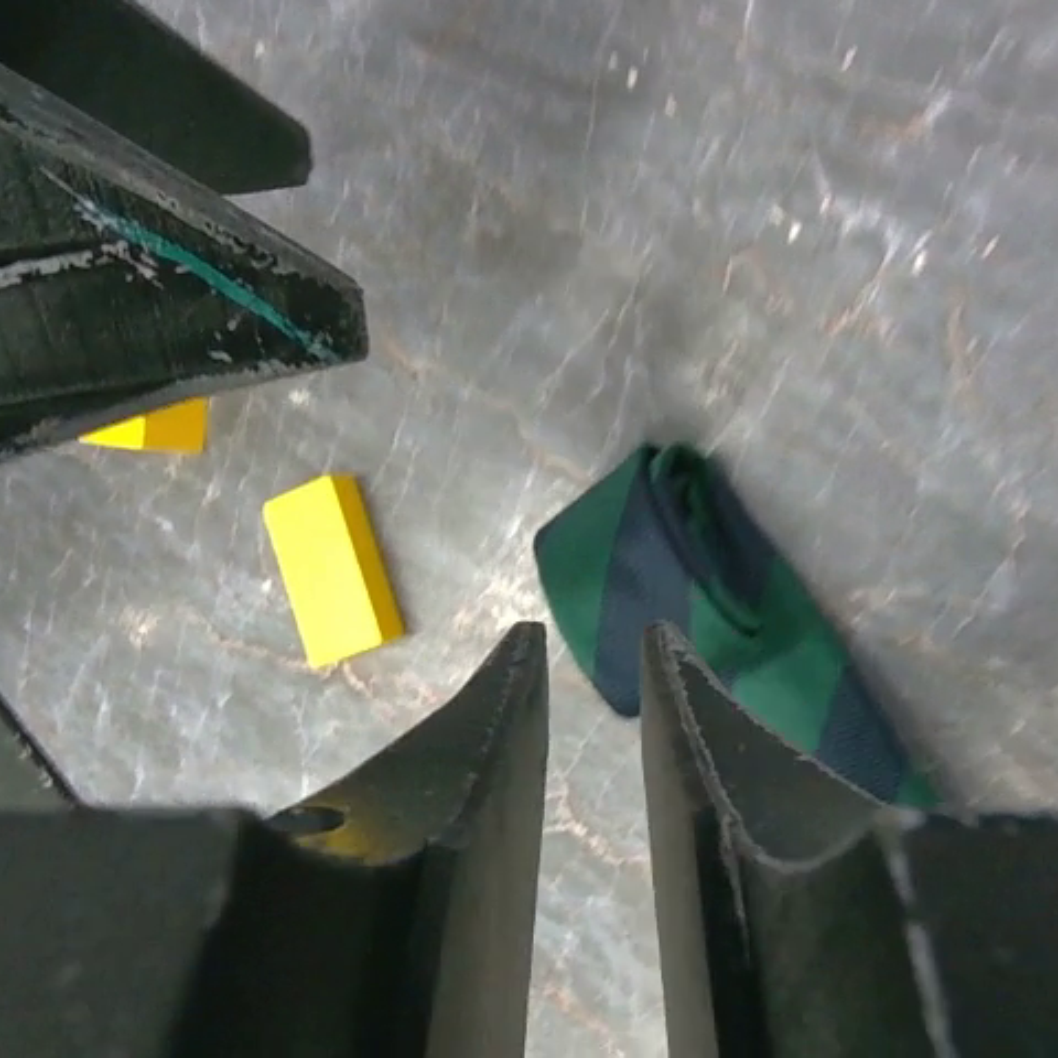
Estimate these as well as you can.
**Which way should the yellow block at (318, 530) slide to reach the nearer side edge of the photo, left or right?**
left

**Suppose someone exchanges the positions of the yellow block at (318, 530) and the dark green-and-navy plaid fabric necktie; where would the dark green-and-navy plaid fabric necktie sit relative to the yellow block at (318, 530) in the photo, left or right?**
left

